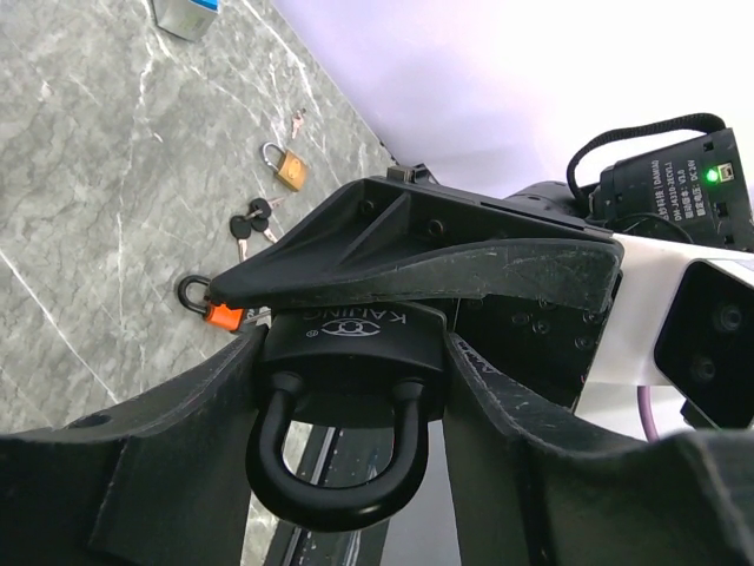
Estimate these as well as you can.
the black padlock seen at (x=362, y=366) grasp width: 43 mm
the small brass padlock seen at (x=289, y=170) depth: 503 mm
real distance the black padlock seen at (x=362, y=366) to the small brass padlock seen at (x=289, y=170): 420 mm
